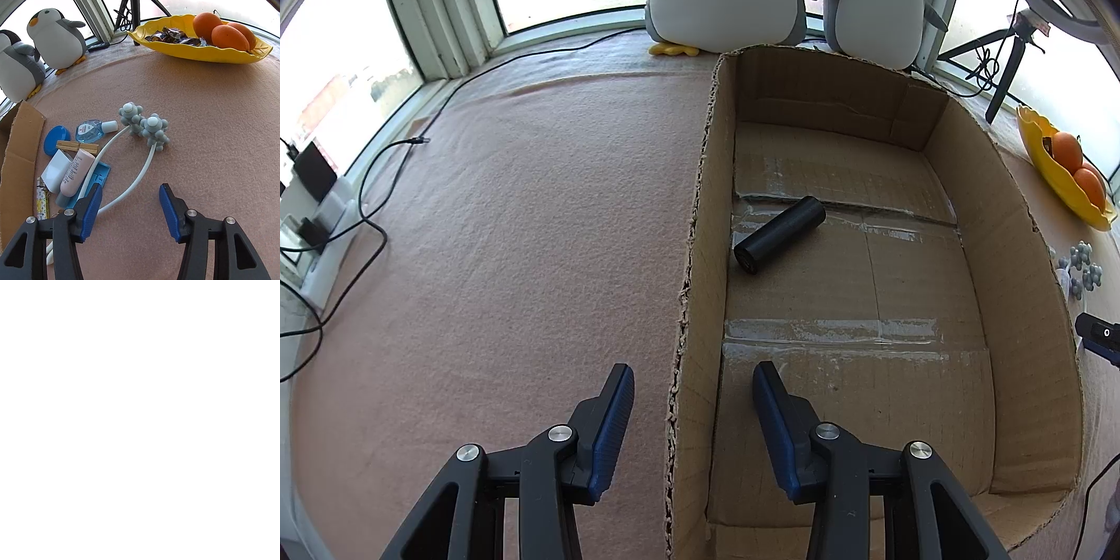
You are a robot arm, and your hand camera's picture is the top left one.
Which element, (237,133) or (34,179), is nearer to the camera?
(237,133)

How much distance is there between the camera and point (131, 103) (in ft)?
0.390

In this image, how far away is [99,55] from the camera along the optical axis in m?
0.287

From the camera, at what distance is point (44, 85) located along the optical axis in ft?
1.016

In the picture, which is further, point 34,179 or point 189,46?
point 34,179

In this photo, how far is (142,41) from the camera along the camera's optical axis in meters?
0.180

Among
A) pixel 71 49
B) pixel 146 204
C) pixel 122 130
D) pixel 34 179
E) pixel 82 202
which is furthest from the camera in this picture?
pixel 71 49

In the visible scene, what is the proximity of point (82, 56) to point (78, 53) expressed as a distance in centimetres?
1.8

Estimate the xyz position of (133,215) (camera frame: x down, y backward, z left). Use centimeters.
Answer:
(7.2, -11.8, 0.5)

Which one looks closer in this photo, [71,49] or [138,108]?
[138,108]

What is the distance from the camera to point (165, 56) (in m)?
0.216

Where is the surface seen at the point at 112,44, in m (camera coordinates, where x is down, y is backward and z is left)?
(-0.260, -0.300, 0.068)

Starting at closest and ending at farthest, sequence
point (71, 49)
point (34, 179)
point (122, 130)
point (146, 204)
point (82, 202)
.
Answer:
point (82, 202) < point (146, 204) < point (122, 130) < point (34, 179) < point (71, 49)

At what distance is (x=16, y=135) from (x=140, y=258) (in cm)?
22.6

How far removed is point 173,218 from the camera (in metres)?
0.075

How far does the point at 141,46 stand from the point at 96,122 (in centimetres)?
22.9

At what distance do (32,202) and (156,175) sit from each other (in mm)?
190

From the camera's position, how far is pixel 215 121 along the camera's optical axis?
0.141 meters

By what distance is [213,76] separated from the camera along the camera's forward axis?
0.567ft

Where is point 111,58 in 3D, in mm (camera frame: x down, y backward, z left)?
(-183, -261, 60)

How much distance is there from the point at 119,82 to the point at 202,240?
0.222 meters

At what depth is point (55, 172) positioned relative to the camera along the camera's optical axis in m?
0.134

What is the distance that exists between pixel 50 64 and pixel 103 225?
0.399 meters
